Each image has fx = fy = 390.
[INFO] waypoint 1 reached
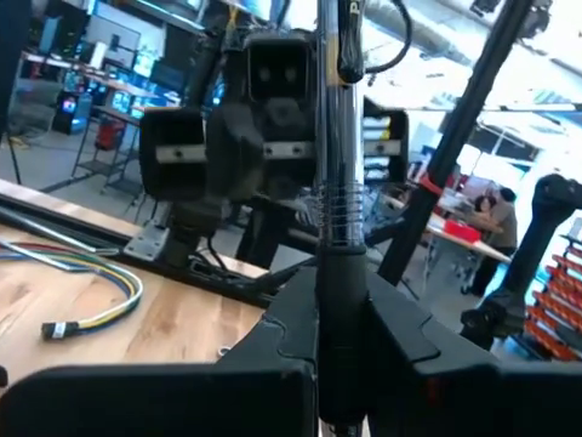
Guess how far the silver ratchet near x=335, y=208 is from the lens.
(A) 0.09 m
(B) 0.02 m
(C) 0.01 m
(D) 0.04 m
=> (A) 0.09 m
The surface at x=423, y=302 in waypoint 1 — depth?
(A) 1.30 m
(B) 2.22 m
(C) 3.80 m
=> (C) 3.80 m
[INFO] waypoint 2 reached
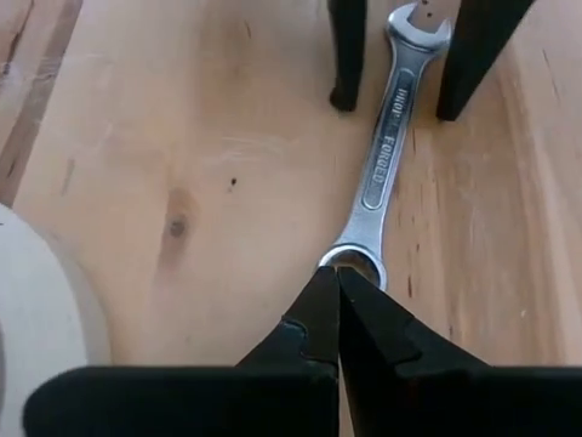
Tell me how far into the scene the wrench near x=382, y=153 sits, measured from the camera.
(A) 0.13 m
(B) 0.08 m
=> (A) 0.13 m
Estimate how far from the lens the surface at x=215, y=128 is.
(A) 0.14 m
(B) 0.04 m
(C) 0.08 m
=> (A) 0.14 m
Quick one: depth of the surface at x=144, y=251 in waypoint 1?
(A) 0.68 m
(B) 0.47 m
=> (A) 0.68 m
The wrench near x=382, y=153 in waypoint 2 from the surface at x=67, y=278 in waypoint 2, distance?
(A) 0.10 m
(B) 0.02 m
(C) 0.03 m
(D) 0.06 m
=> (A) 0.10 m
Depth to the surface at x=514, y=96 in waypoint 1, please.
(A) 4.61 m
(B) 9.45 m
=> (A) 4.61 m
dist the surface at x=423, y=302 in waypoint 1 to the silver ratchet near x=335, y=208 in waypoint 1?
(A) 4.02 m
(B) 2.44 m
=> (A) 4.02 m
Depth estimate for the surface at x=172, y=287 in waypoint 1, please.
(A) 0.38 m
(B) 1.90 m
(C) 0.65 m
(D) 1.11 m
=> (C) 0.65 m
